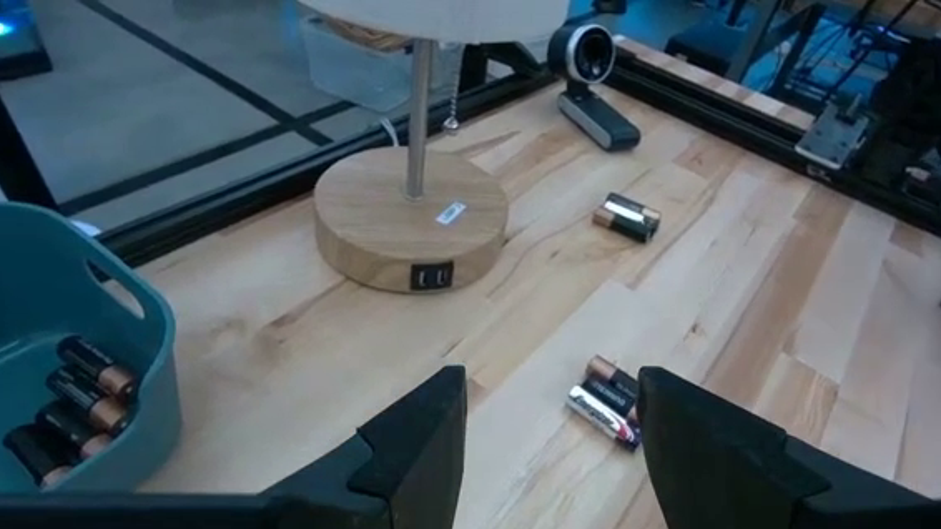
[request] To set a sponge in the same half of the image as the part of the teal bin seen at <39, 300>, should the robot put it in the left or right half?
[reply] left
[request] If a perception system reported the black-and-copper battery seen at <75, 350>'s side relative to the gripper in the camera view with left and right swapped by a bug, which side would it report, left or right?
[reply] right
